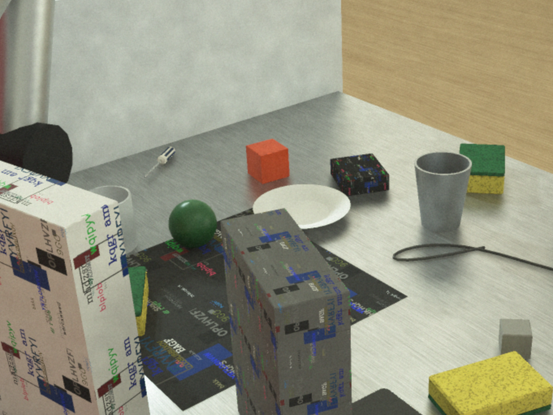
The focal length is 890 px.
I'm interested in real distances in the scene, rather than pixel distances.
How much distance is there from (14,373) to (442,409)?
0.422m

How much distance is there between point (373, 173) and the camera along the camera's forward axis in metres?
1.350

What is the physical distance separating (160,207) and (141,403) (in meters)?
0.568

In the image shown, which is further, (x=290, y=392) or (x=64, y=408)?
(x=64, y=408)

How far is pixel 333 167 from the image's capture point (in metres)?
1.394

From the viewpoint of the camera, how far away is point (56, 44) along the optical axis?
54.43 inches

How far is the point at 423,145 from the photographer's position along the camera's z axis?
150.1 cm

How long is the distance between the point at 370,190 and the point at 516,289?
32.5 centimetres

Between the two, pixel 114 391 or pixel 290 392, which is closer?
pixel 290 392

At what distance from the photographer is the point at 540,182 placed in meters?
1.354

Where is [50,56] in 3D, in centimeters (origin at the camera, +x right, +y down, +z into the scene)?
(-29.7, -19.9, 117.2)

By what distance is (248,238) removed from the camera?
78.2 cm

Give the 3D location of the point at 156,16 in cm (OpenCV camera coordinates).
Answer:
(-19.8, -31.5, 146.9)

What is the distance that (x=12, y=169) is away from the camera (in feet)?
2.590

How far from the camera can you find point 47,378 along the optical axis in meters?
0.801

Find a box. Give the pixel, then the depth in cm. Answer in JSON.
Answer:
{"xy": [288, 340], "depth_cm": 69.8}

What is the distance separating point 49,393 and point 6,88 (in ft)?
1.578

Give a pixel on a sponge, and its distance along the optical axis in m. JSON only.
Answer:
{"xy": [485, 167], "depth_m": 1.327}

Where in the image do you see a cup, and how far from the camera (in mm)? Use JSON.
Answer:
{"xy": [442, 188], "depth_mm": 1191}
